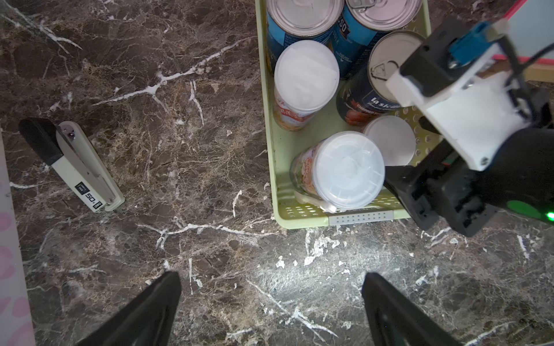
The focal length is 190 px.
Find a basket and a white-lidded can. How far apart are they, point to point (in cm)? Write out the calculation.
Basket: pixel (295, 215), depth ≈ 25.1 cm
White-lidded can: pixel (306, 69), depth ≈ 19.6 cm
Gap in the image plane ≈ 15.0 cm
Depth gap = 25.1 − 19.6 = 5.5 cm
Straight-line distance = √(gap in the image plane² + depth gap²) = √(15.0² + 5.5²) = 16.0 cm
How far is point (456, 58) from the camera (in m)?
0.122
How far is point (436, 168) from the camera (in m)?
0.166
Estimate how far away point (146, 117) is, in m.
0.317
